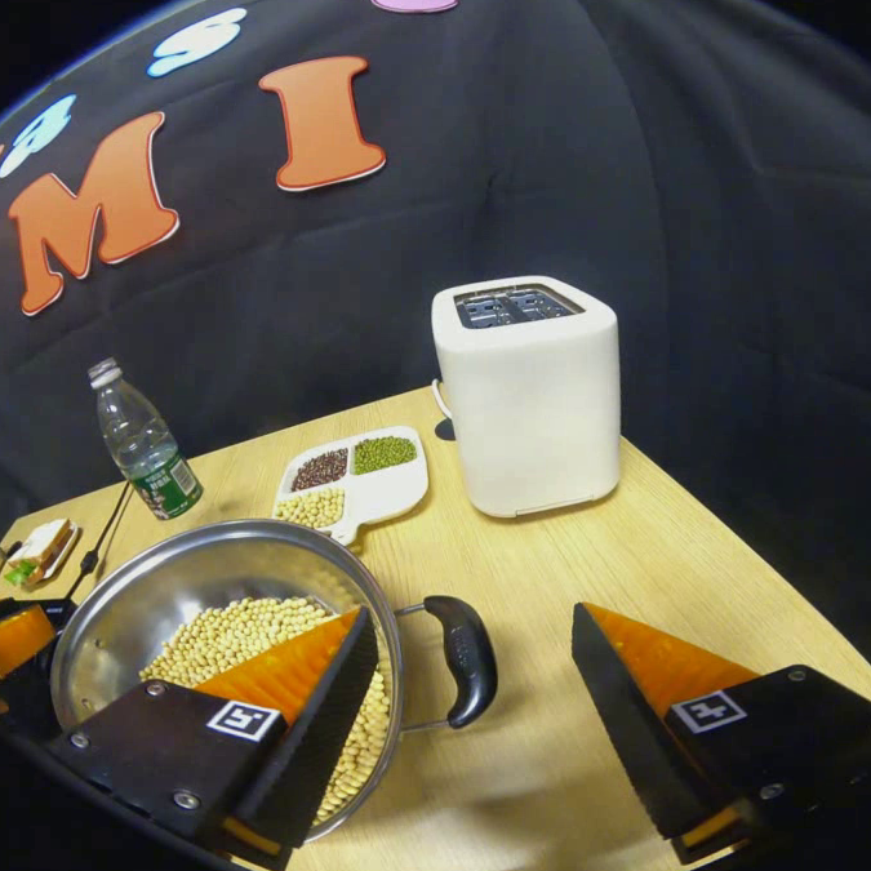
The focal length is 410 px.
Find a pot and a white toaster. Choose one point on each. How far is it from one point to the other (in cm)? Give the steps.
Pot: pixel (236, 559), depth ≈ 26.3 cm
White toaster: pixel (523, 330), depth ≈ 23.6 cm
Gap in the image plane ≈ 27.0 cm
Depth gap = 26.3 − 23.6 = 2.7 cm
Straight-line distance = √(gap in the image plane² + depth gap²) = √(27.0² + 2.7²) = 27.1 cm
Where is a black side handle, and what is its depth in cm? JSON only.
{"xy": [471, 662], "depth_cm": 14.6}
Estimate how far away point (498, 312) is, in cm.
29.3
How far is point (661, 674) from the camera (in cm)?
8.6
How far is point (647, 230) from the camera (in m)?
0.581
